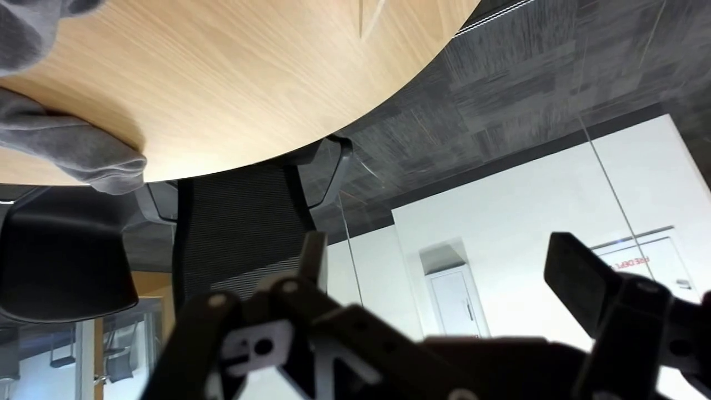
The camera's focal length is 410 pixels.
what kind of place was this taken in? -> an office or meeting room
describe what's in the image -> A tilted view of a light wood table with grey cloth on it, black chairs beside it, a dark grey floor, white walls with a small recessed cabinet, and black gripper parts in the foreground.
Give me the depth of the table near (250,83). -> About 1.9 ft from the camera.
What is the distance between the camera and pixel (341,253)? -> I'd estimate 12.7 ft.
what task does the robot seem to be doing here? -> probably handling the grey cloth on the table
